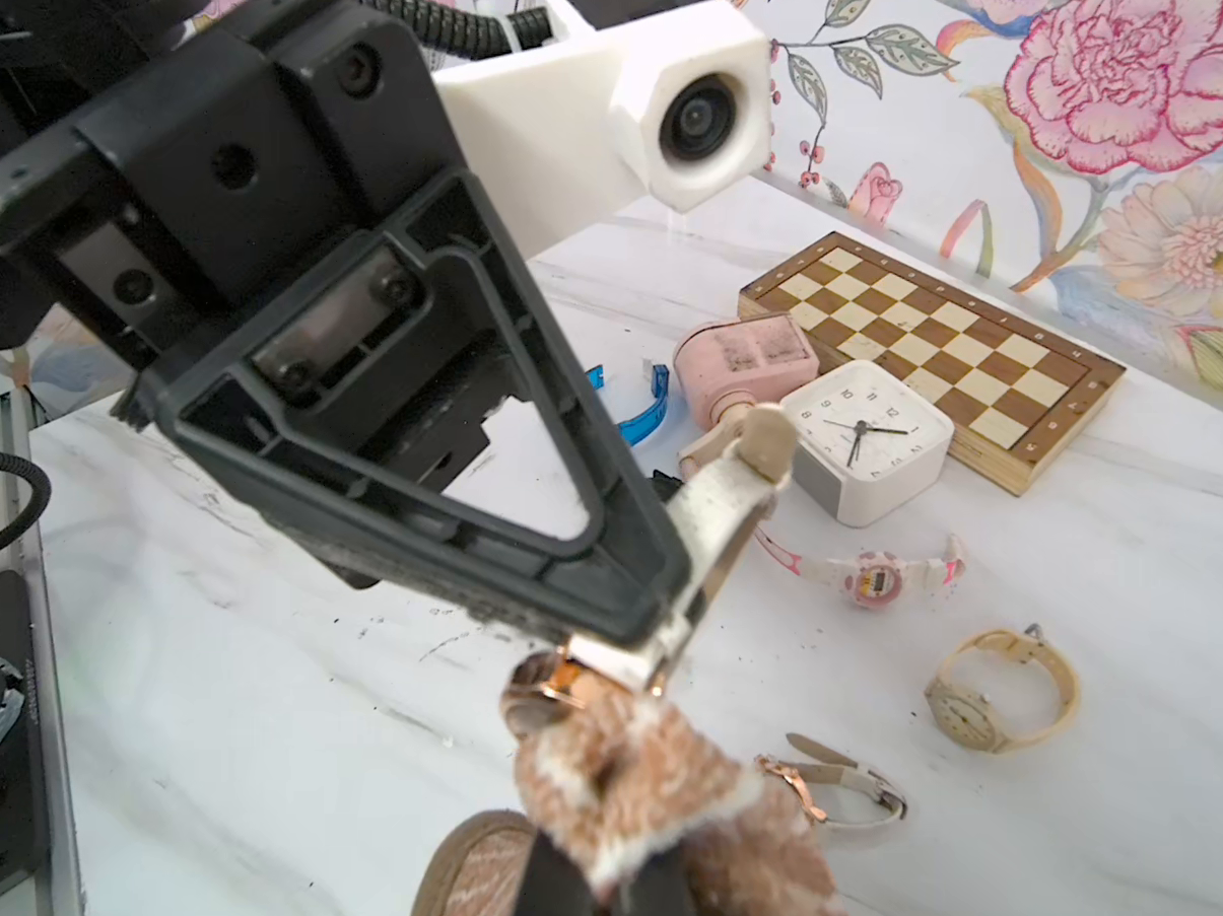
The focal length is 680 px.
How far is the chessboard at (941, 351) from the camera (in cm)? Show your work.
Real size ≈ 24.4 cm
Opposite edges: (791, 257), (1075, 435)
Size in pixels = √((1075 - 791)² + (435 - 257)²) = 335 px
Distance from the camera = focal length × real size / size in pixels = 680 × 24.4 / 335 = 49.5 cm
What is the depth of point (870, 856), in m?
0.309
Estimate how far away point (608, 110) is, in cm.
14.7
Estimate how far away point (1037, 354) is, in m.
0.477
